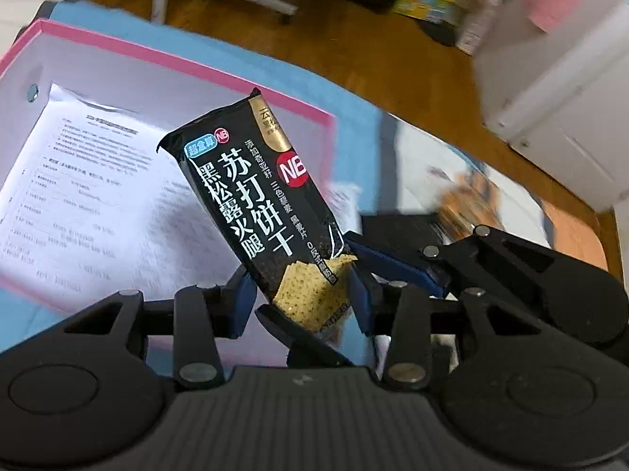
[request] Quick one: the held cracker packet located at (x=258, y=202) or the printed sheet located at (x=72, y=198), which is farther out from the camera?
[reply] printed sheet
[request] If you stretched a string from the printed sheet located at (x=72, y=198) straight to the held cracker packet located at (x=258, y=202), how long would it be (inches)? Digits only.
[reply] 9.2
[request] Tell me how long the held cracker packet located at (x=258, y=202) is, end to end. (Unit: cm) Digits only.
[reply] 10.6
